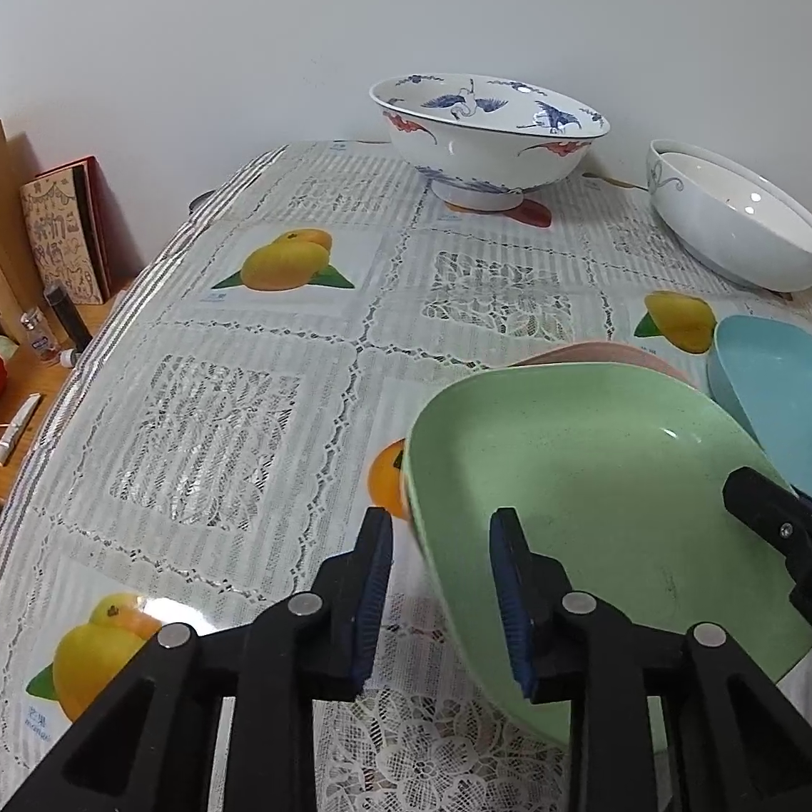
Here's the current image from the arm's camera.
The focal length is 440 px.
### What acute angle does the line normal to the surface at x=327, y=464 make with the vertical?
0 deg

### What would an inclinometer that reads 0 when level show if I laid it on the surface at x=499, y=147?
69 deg

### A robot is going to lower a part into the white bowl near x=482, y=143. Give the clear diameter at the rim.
17 cm

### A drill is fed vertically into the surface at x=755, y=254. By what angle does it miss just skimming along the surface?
22 deg

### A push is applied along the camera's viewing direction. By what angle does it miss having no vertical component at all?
54 deg

